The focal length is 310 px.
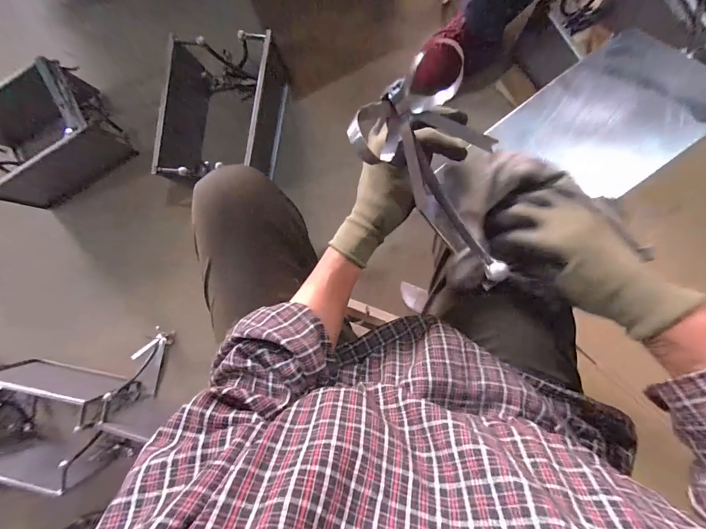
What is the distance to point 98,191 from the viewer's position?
3.127 ft

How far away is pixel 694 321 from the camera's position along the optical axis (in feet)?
0.782

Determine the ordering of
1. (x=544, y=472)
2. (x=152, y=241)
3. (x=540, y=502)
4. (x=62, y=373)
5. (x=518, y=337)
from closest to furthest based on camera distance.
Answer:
1. (x=540, y=502)
2. (x=544, y=472)
3. (x=518, y=337)
4. (x=62, y=373)
5. (x=152, y=241)

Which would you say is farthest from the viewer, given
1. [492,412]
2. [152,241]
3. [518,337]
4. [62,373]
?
[152,241]

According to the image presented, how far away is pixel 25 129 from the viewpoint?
951 mm

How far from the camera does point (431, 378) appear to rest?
28.6 centimetres

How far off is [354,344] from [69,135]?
2.734ft

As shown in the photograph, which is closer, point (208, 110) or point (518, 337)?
point (518, 337)

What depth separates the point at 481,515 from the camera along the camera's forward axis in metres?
0.177

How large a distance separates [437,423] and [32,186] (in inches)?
44.94

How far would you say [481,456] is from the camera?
19.3 cm

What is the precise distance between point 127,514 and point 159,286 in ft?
5.842

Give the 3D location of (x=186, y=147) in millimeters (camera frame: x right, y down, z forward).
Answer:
(-423, -298, 782)

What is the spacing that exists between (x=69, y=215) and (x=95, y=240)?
9.57 inches

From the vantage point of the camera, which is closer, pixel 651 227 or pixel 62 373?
pixel 651 227

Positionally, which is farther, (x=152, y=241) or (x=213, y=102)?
(x=152, y=241)

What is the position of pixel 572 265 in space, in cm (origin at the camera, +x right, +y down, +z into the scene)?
(19.1, 0.1, 26.8)

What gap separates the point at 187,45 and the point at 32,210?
2.326 ft

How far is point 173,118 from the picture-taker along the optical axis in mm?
726

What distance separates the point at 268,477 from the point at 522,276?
11.27 inches

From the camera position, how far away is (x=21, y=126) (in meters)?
0.936

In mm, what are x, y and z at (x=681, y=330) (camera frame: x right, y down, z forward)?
(257, 52, 241)

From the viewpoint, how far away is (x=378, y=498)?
7.32 inches
